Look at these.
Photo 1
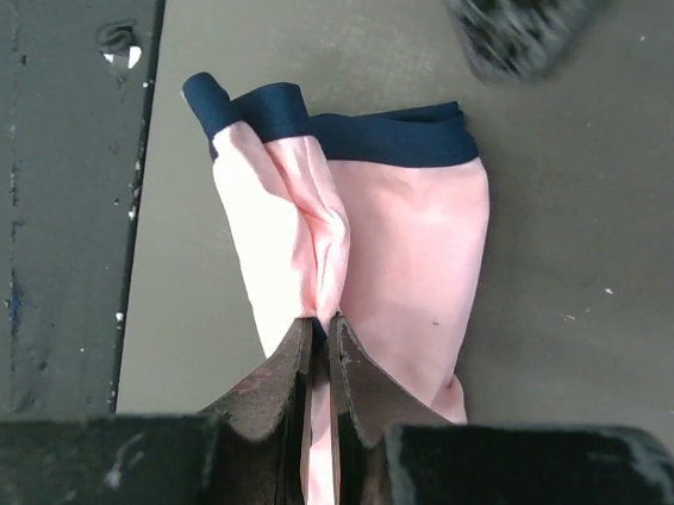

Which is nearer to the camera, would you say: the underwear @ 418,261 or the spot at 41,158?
Comparing how far the underwear @ 418,261 and the spot at 41,158 are from the camera, the nearer is the underwear @ 418,261.

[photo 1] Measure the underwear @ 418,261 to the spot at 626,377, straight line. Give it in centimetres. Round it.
The Euclidean distance from the underwear @ 418,261 to the spot at 626,377 measures 9 centimetres.

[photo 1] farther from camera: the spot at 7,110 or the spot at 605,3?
Seen from the camera, of the spot at 7,110 and the spot at 605,3 the further one is the spot at 7,110.

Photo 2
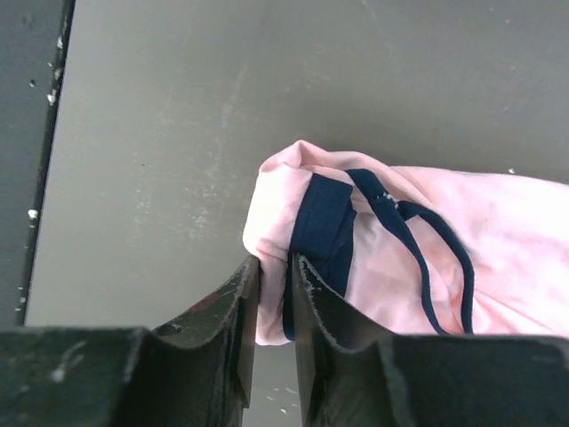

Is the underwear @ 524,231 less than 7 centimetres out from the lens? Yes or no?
No.

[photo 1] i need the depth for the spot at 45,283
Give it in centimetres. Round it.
Looking through the camera, the spot at 45,283 is about 23 centimetres away.

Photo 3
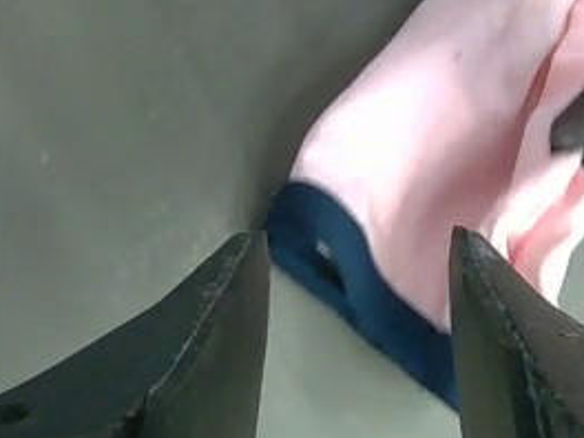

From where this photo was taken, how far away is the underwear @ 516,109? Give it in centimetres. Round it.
The scene depth at the underwear @ 516,109 is 25 centimetres.

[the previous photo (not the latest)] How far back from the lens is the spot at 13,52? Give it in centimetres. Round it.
Looking through the camera, the spot at 13,52 is about 14 centimetres away.

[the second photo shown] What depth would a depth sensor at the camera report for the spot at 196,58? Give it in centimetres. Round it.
The spot at 196,58 is at a depth of 14 centimetres.

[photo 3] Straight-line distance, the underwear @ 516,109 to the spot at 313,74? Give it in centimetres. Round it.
In the real scene, the underwear @ 516,109 and the spot at 313,74 are separated by 6 centimetres, point to point.

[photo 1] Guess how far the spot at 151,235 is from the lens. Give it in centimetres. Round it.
The spot at 151,235 has a depth from the camera of 21 centimetres.

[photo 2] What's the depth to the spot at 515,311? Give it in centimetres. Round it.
The estimated depth of the spot at 515,311 from the camera is 15 centimetres.

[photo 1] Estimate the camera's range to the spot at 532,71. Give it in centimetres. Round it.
The z-distance from the camera to the spot at 532,71 is 16 centimetres.

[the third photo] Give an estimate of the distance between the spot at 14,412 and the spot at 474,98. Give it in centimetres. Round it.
The distance separating the spot at 14,412 and the spot at 474,98 is roughly 19 centimetres.

